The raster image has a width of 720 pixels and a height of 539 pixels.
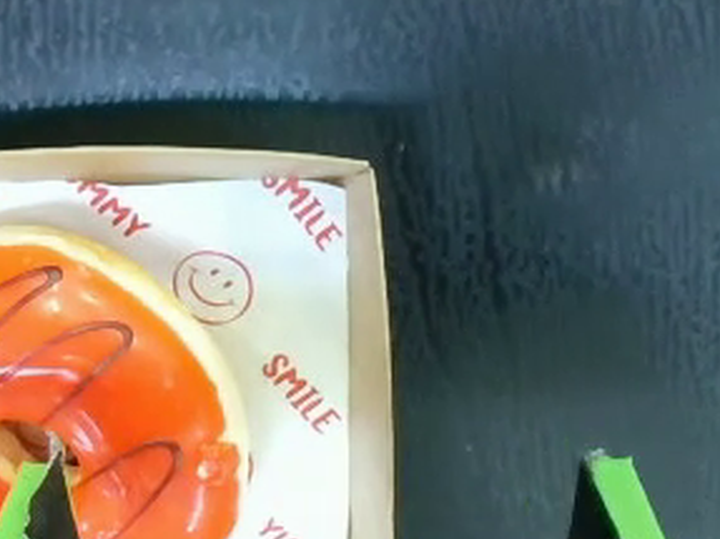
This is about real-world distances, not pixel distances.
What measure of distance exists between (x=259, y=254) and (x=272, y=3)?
0.06 metres

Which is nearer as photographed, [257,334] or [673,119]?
[257,334]

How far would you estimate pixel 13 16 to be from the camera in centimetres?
18.2

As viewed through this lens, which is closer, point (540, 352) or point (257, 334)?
point (257, 334)

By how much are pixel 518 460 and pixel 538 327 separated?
0.113 feet

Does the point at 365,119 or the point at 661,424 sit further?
the point at 661,424

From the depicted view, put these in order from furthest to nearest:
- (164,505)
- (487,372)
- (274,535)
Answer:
(487,372)
(274,535)
(164,505)

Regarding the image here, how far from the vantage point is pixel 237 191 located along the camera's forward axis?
0.517ft

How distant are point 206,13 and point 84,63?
0.096 ft

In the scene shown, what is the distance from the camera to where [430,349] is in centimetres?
20.4

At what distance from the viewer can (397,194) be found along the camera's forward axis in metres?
0.19

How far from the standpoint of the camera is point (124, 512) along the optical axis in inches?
6.43

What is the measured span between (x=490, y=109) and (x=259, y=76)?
49mm

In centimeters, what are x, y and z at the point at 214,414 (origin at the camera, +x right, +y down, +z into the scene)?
(-2.6, 2.6, 15.8)

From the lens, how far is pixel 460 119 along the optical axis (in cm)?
18.7

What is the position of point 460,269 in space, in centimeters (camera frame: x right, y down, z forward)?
(2.2, 0.0, 19.8)

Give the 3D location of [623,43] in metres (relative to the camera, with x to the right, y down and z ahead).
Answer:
(0.056, -0.047, 0.182)

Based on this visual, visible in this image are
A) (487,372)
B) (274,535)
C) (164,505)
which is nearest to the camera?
(164,505)

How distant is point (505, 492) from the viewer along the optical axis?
0.22 m

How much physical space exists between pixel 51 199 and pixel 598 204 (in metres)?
0.11

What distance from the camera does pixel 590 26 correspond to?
0.18m

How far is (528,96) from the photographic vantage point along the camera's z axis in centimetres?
18.6
